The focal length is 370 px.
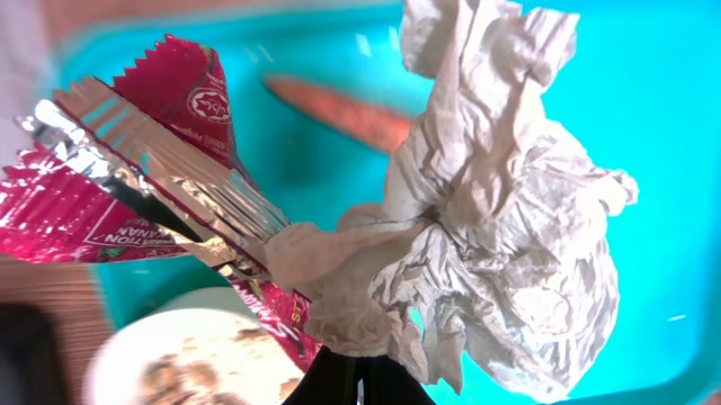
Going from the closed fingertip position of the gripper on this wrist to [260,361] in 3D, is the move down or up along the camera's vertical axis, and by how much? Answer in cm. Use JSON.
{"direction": "down", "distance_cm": 6.4}

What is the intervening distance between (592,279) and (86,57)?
0.803 ft

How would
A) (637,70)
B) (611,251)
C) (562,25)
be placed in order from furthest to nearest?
(611,251), (637,70), (562,25)

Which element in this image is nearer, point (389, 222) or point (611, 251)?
point (389, 222)

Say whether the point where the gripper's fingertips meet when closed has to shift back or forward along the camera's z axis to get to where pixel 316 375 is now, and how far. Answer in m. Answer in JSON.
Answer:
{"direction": "back", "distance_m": 0.033}

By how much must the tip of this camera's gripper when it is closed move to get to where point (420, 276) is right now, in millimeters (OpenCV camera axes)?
(18, -13, 9)

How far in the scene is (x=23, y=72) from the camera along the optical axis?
191 millimetres

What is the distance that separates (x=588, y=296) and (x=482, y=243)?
0.04 m

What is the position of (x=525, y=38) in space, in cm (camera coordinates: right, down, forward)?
(4.2, -4.2, 9.3)

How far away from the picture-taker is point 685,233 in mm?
250

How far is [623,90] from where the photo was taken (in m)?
0.22

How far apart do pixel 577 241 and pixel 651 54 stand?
18.7 centimetres

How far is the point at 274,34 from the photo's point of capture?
0.19 meters

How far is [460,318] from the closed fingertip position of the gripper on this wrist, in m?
0.04

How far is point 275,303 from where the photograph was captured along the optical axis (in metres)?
0.11

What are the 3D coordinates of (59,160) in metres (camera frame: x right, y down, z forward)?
(-0.070, -0.010, 0.084)

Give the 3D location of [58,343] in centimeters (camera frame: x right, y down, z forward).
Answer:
(-19.9, 9.1, 23.7)

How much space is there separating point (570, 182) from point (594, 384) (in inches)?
10.15

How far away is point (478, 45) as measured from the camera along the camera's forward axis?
0.10 meters

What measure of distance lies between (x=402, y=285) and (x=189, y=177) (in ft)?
0.21

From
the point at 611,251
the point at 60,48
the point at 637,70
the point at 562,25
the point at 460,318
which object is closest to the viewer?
the point at 562,25

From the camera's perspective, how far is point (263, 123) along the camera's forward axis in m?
0.21

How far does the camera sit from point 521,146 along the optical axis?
0.318 ft

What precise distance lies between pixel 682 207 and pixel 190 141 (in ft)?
0.99

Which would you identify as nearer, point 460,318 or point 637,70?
point 460,318

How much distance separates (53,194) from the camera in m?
0.09

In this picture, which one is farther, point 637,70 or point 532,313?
point 637,70
